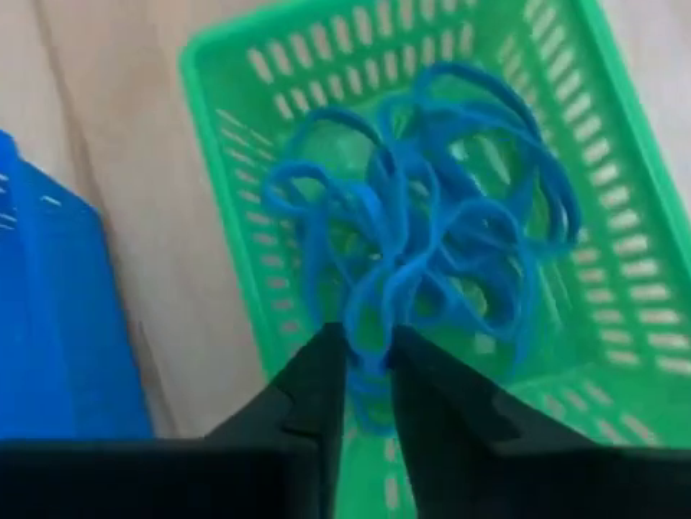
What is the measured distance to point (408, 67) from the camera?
172 millimetres

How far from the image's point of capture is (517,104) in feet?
0.517

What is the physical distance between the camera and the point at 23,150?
204 millimetres

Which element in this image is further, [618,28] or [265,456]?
[618,28]

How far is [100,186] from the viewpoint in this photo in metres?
0.198

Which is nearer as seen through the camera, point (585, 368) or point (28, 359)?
point (585, 368)

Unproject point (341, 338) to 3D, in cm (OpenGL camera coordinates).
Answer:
(-0.1, -1.6, -9.5)

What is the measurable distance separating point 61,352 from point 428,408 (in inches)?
4.45

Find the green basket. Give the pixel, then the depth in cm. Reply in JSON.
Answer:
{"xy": [671, 312], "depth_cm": 12.7}

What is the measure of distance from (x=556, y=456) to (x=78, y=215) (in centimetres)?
18.3

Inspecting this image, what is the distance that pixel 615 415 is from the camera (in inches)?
5.42

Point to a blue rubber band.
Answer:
(372,312)

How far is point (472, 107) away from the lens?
0.534 ft

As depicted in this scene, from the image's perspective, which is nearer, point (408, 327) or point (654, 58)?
point (408, 327)

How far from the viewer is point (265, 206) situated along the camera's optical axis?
15.0 centimetres

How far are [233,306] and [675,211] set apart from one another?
0.147m

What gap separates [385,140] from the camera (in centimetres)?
16.7

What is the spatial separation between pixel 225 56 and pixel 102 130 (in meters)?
0.093

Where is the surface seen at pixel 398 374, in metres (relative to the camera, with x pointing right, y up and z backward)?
(0.011, -0.023, -0.096)
